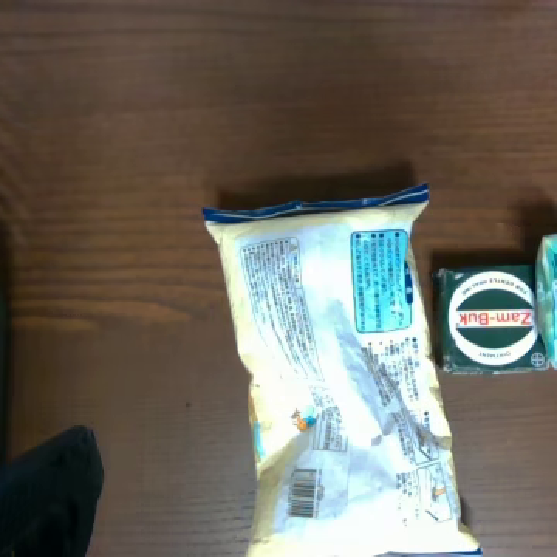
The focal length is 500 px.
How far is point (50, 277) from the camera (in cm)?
32.7
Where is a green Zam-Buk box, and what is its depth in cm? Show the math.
Location: (491, 339)
Opposite edges: (489, 268), (495, 373)
Size in the image = √((495 − 489)² + (373 − 268)²) = 105 px
True size ≈ 6.2 cm
Depth = focal length × true size / size in the image = 500 × 6.2 / 105 = 29.5 cm
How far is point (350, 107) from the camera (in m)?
0.338
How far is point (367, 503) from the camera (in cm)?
26.8
